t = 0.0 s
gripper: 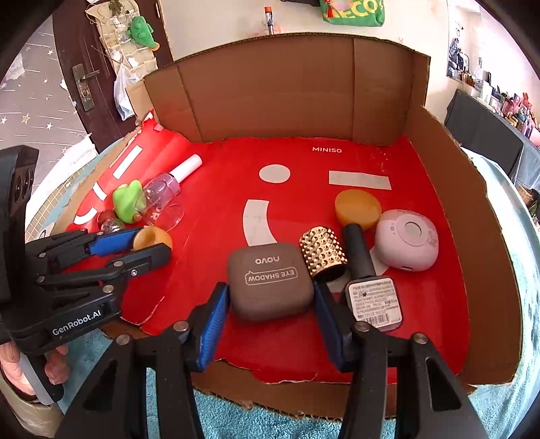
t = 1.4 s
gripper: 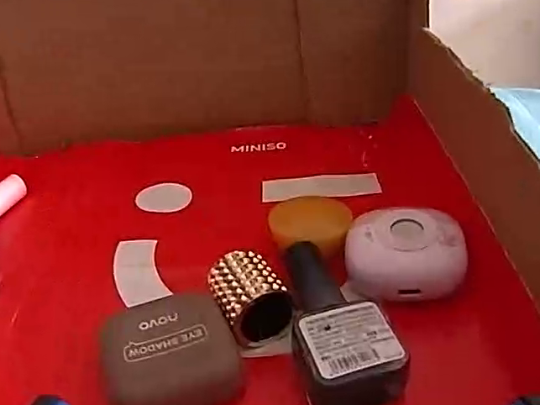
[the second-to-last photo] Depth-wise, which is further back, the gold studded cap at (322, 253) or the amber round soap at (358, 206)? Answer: the amber round soap
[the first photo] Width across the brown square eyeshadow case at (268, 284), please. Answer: 45 mm
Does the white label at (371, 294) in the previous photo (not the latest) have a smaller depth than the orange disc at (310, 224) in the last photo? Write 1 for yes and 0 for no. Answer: 1
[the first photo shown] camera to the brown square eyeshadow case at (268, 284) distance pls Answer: 108 mm
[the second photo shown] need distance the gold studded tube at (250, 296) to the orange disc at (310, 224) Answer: 59 mm
